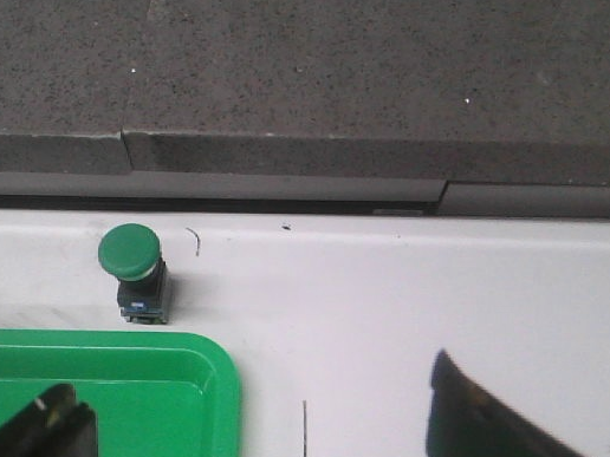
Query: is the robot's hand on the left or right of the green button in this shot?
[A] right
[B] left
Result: A
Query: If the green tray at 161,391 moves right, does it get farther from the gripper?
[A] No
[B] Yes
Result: A
